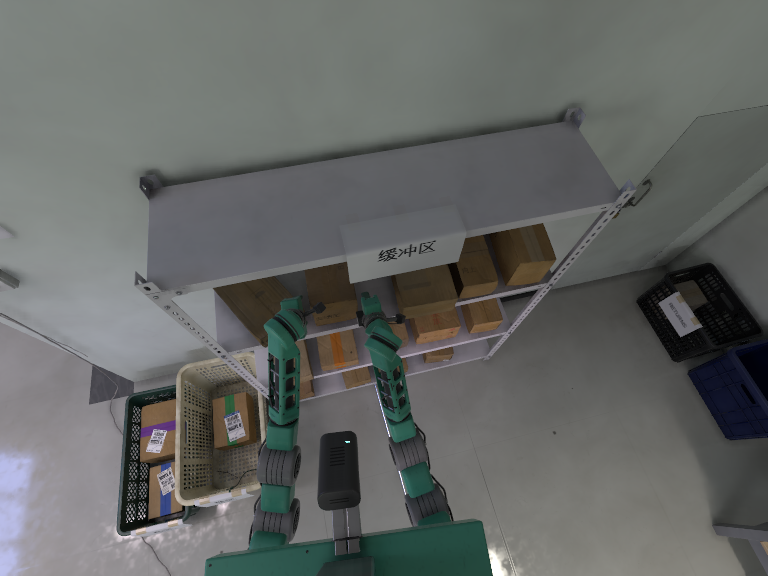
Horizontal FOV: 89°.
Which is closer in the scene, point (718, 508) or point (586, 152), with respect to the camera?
point (586, 152)

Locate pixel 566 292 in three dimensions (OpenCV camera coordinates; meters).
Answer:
(1.135, 0.028, 2.449)

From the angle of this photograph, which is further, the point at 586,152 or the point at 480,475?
the point at 480,475

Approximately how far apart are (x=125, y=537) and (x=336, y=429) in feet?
3.48

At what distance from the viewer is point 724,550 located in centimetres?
184.4

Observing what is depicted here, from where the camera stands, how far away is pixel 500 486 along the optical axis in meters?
1.95

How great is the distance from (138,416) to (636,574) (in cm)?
246.3

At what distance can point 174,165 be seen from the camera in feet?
3.22

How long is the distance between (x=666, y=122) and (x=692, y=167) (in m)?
0.43

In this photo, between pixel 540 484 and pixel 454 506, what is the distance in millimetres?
446

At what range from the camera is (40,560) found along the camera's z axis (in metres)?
1.77

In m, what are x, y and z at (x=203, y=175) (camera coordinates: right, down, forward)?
(-0.472, -0.294, 1.030)

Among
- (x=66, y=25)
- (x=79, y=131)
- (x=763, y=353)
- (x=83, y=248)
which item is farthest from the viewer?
(x=763, y=353)

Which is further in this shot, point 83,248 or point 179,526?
point 179,526

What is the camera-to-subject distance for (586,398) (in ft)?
7.06

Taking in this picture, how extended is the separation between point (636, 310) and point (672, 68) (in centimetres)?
167.7

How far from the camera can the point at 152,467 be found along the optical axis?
1861 mm

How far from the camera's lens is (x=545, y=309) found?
2.39 meters

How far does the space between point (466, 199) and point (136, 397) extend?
186.6cm

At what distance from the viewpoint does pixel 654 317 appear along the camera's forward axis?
7.590 ft

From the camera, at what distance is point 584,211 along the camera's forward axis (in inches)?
39.91

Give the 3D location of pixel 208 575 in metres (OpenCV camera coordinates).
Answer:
(-0.359, 0.588, 0.806)

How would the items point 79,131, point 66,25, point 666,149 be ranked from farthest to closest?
1. point 666,149
2. point 79,131
3. point 66,25
